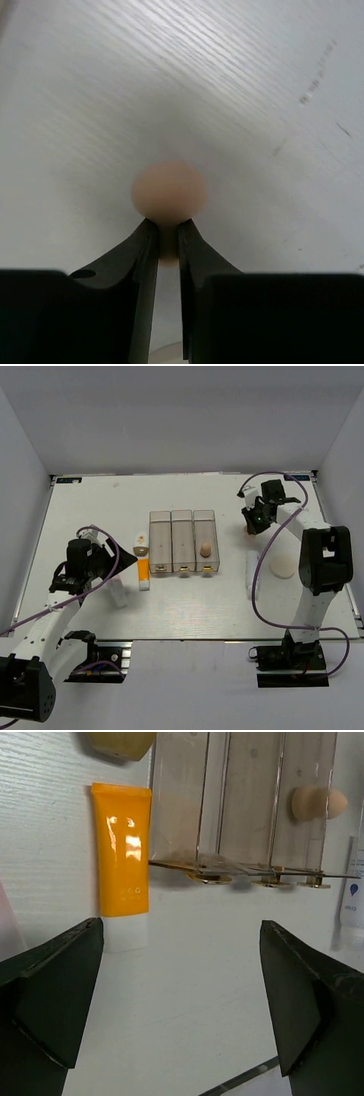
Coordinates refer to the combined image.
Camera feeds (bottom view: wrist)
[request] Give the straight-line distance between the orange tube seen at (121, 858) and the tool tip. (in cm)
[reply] 10.4 centimeters
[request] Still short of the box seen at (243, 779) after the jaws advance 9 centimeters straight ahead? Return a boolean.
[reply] true
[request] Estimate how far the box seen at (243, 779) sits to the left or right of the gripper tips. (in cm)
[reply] right: 5.3 centimeters
